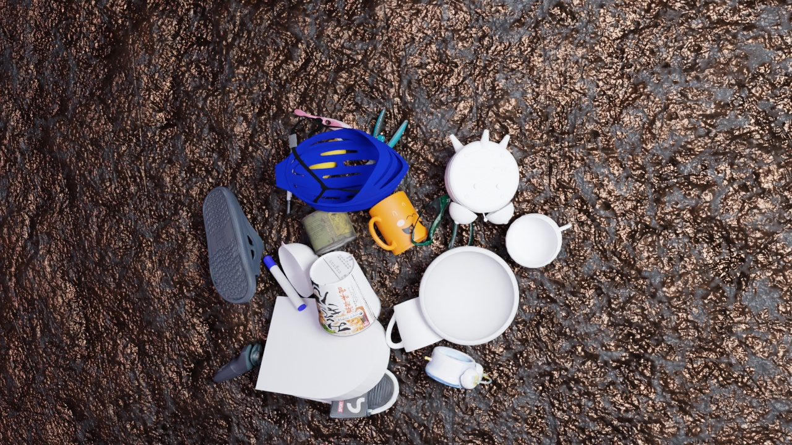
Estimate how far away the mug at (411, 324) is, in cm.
107.6
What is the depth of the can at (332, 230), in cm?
111.4
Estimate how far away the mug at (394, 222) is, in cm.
106.0
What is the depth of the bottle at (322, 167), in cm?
113.4
